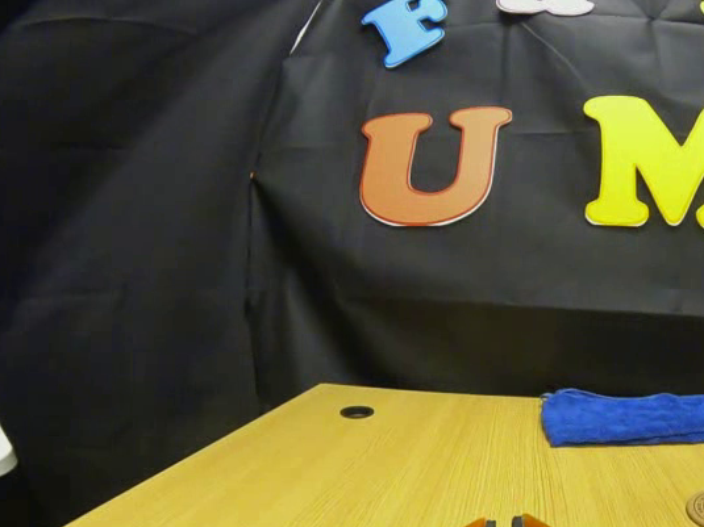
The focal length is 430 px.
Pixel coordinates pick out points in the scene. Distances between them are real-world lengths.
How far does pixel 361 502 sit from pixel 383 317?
457 mm

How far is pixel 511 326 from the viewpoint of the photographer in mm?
644

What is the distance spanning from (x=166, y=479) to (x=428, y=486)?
0.959ft

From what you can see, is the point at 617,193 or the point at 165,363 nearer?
the point at 617,193

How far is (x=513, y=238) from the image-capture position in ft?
2.214

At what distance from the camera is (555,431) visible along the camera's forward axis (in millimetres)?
437

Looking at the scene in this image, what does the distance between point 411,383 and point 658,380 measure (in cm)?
44.3

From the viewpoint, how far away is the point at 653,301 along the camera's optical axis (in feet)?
1.742

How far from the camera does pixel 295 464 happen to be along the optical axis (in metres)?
0.423

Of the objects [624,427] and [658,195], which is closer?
[624,427]

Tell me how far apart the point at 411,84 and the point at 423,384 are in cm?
71.6

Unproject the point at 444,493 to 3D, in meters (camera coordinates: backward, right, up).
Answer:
(-0.336, 0.074, -0.246)

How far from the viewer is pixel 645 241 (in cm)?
56.2

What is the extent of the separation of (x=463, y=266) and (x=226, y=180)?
0.535 meters

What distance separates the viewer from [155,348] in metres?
0.726

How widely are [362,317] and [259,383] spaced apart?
288mm

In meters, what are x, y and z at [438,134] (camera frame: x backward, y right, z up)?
(-0.801, 0.151, 0.296)

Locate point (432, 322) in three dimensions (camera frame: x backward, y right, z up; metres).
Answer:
(-0.716, 0.139, -0.117)

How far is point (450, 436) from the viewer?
0.479 m

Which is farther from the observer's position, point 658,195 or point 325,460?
point 658,195

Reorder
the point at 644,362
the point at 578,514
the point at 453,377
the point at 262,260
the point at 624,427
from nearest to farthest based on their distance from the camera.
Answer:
the point at 578,514, the point at 624,427, the point at 644,362, the point at 453,377, the point at 262,260

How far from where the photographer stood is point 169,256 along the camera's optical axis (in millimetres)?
763

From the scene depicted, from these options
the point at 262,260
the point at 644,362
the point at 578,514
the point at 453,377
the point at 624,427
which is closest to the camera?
the point at 578,514
